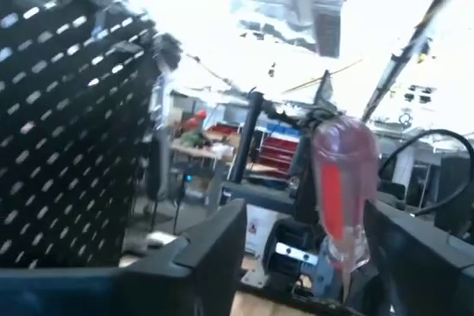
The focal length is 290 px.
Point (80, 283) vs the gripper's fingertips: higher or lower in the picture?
lower

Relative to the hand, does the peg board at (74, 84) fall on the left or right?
left

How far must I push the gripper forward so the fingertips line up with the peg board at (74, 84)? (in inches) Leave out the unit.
7

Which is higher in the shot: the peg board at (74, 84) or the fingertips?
the peg board at (74, 84)

